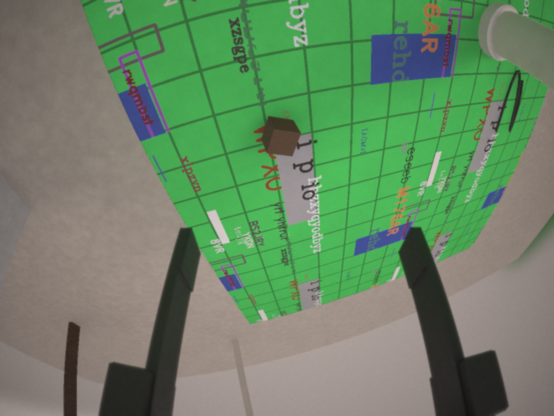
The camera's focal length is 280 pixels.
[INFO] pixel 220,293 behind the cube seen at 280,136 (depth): 72 inches
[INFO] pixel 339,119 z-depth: 13 inches
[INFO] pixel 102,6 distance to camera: 7 inches
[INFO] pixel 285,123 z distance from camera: 12 inches
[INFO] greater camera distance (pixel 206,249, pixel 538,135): pixel 538,135
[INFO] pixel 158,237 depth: 60 inches
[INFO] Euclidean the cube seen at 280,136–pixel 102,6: 9 inches
